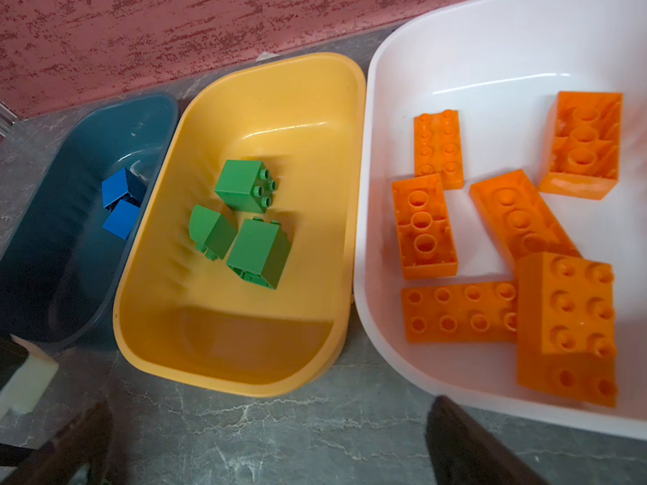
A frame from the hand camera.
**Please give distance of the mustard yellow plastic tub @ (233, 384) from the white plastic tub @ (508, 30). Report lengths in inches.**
11.3in.

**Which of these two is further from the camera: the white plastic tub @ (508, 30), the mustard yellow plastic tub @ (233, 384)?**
The white plastic tub.

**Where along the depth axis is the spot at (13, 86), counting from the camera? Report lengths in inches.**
19.0in.

